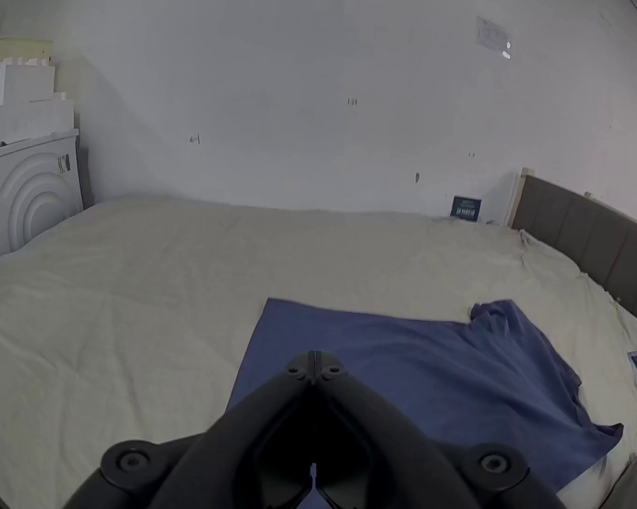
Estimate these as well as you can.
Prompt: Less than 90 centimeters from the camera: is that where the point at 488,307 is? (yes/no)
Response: yes

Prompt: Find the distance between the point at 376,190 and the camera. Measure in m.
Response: 1.105 meters from the camera.

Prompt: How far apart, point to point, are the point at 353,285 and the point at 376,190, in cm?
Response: That's roughly 65.2 centimeters.

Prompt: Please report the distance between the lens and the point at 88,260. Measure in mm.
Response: Looks like 504 millimeters.

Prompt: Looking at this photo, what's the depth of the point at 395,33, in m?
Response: About 0.788 meters from the camera.

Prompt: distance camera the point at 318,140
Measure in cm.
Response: Roughly 99.3 centimeters.

